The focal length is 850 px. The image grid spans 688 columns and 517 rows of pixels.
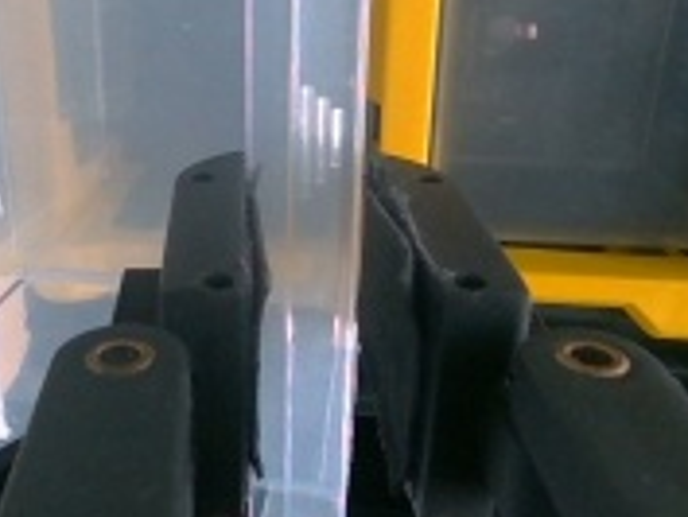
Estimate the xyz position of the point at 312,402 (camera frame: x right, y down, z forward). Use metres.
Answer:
(-0.004, 0.016, 0.099)

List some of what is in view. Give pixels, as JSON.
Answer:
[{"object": "clear drawer", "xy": [60, 13]}]

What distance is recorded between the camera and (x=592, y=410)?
69 mm

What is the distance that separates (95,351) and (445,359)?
32 mm

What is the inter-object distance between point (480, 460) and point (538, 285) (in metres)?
0.14

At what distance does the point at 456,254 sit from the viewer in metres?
0.09

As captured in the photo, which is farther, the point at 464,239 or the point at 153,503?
the point at 464,239

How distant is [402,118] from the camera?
206 mm

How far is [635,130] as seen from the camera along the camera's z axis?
0.702 ft

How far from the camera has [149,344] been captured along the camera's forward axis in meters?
0.07

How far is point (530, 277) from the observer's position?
217 millimetres

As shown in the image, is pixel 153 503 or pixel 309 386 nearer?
pixel 153 503

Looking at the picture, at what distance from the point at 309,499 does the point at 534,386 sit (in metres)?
0.04

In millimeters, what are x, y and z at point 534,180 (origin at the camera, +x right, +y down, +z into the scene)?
(47, -20, 219)

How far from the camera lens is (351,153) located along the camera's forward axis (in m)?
0.09

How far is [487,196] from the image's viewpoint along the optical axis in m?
0.22

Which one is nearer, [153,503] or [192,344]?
[153,503]
